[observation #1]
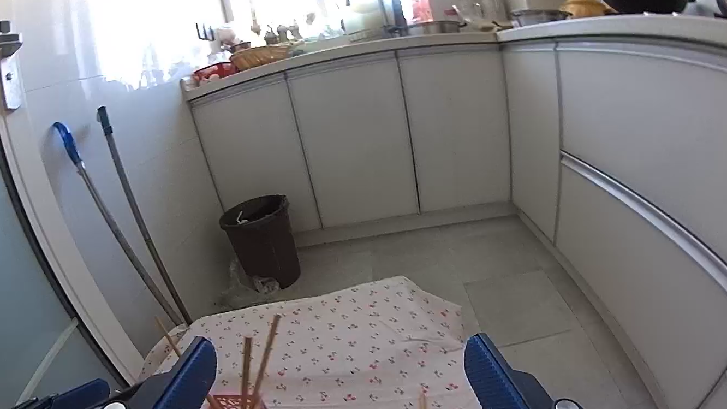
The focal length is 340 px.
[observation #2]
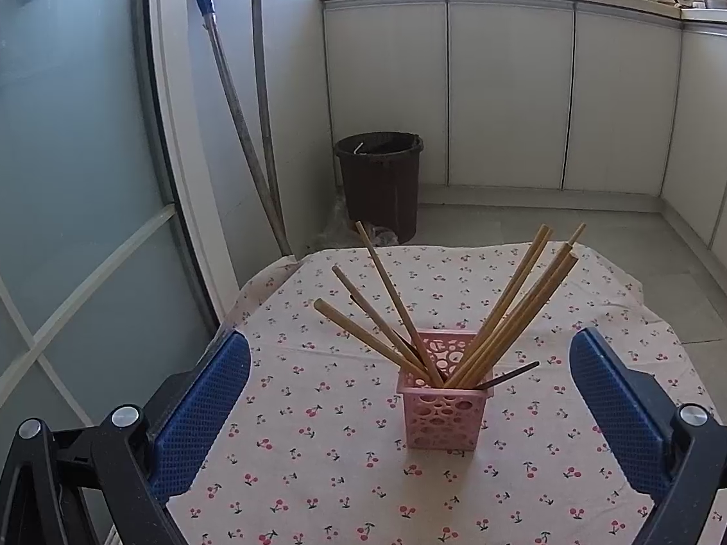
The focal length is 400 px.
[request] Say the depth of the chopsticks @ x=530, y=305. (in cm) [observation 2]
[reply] It's about 29.5cm away.
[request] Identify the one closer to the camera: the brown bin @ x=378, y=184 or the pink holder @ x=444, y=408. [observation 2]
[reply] That would be the pink holder.
